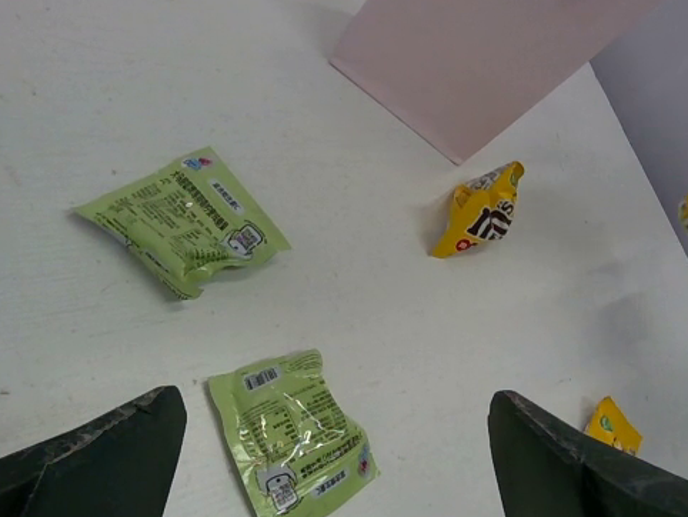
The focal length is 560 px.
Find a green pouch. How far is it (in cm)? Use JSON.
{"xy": [301, 454], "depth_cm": 33.0}
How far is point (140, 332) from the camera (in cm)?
31.8
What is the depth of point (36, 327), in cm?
29.0
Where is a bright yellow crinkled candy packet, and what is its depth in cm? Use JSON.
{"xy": [483, 204], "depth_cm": 44.4}
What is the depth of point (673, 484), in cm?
8.3
